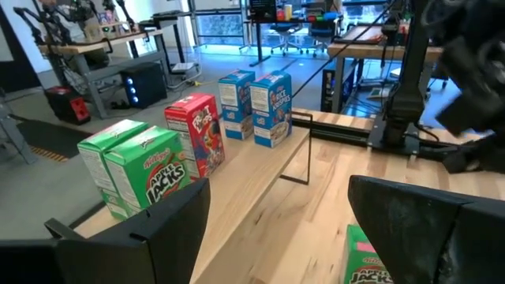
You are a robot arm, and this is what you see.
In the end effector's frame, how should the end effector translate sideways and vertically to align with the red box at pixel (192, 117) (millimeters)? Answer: To center the red box at pixel (192, 117) on the tool axis, the gripper moves 99 millimeters left and 31 millimeters down.
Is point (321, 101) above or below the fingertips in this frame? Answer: In the frame, point (321, 101) is above the fingertips.
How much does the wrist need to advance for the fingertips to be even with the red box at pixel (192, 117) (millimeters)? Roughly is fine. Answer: 254 millimeters.
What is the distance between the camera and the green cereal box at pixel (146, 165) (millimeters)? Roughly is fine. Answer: Its depth is about 272 millimeters.
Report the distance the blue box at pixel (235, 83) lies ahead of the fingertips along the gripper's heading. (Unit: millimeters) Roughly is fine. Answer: 365 millimeters from the fingertips.
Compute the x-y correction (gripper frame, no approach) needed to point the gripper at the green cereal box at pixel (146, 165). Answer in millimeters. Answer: Move the gripper 127 millimeters left and 58 millimeters down.
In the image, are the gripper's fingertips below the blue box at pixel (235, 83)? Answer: Yes.
